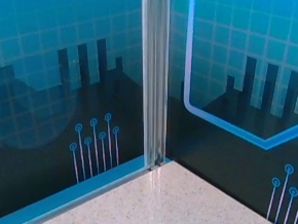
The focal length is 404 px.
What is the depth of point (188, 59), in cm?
81.5
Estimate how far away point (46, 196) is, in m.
0.87
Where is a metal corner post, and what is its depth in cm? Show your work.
Location: (154, 32)
Opposite edges: (142, 38), (169, 38)
Apparent span = 169 - 142 = 27 px
Real span ≈ 5.5 cm
Depth = focal length * real span / apparent span = 404 * 5.5 / 27 = 82.3 cm
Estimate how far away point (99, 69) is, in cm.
81.2
